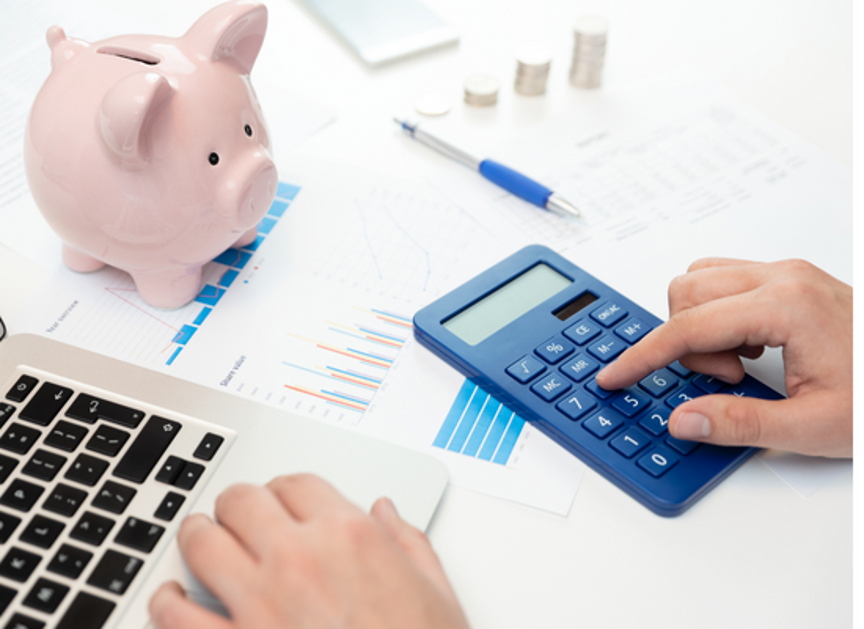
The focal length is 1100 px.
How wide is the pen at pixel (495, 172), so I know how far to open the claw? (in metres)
0.01 m

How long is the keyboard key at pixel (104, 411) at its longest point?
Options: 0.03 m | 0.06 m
0.03 m

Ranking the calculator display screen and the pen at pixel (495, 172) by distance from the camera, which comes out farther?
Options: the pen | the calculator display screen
the pen

